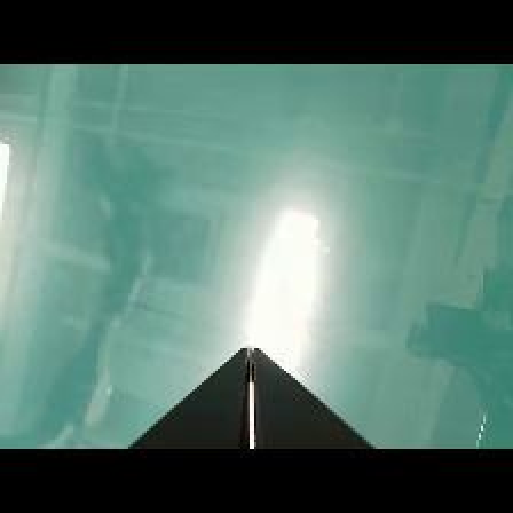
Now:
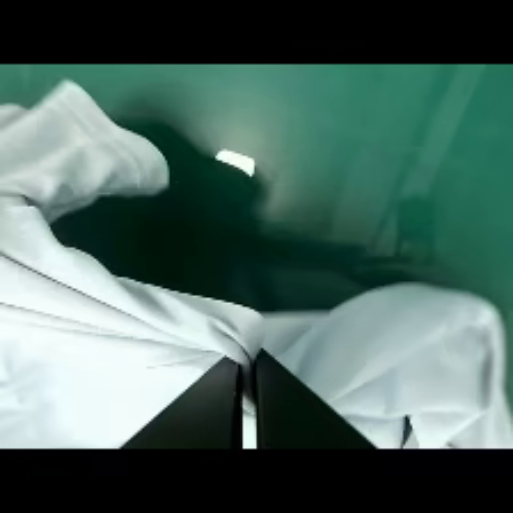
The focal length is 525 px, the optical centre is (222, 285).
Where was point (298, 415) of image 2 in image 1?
on the gripper
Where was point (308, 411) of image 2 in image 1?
on the gripper
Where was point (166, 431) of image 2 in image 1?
on the gripper
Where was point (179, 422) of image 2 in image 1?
on the gripper
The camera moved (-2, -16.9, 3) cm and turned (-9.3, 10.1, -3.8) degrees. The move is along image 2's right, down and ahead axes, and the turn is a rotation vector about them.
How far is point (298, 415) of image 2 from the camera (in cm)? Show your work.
Match in image 1: it moves with the camera, so can't triangulate
Estimated depth ≈ 12.0 cm
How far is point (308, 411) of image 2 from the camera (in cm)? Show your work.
Match in image 1: it moves with the camera, so can't triangulate
Estimated depth ≈ 12.2 cm
